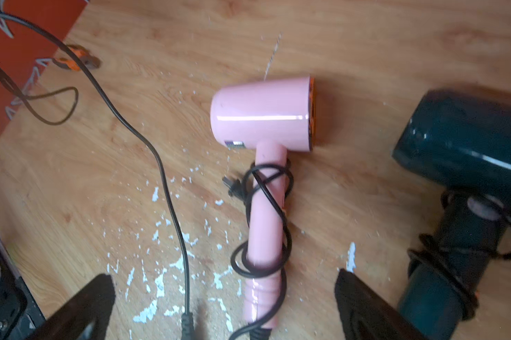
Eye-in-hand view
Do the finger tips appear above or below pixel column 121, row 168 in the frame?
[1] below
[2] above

[1] below

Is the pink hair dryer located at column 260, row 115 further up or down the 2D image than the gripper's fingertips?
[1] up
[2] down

[1] up

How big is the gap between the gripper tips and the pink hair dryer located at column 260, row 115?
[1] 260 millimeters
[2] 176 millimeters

[2] 176 millimeters

